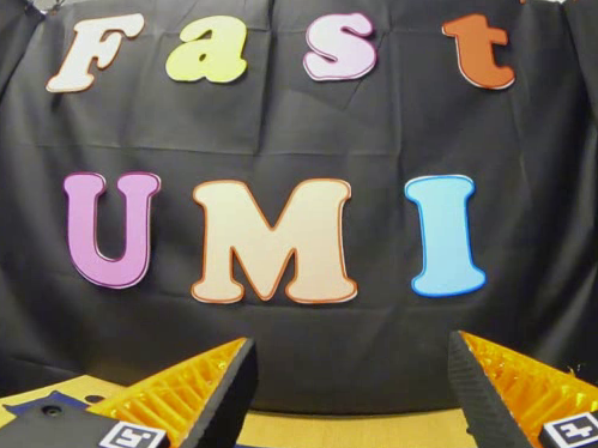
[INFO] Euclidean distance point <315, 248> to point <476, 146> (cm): 43.5
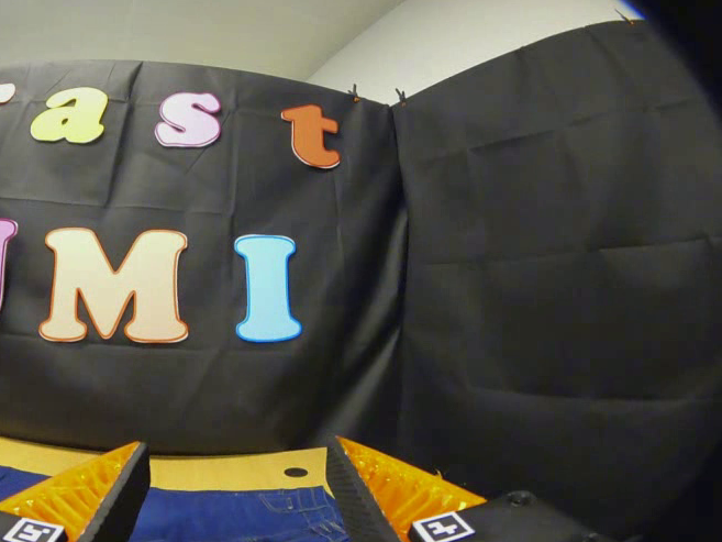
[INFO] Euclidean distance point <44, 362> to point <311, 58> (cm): 220.1
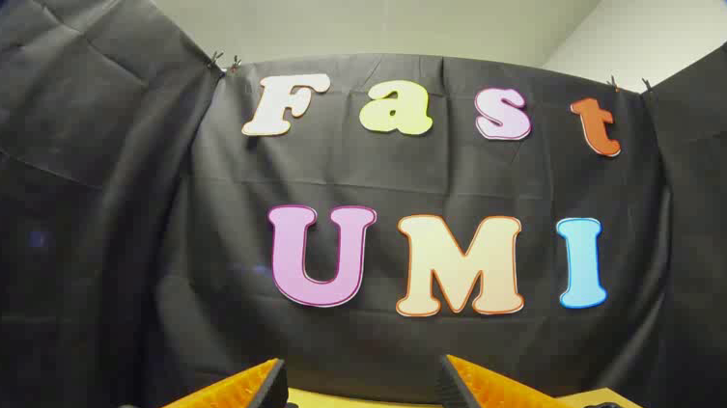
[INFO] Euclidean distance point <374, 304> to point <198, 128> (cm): 95.3
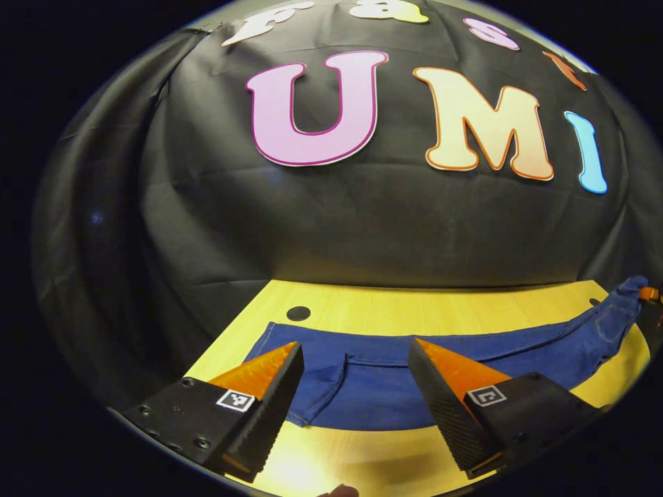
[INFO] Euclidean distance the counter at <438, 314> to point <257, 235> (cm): 44.5
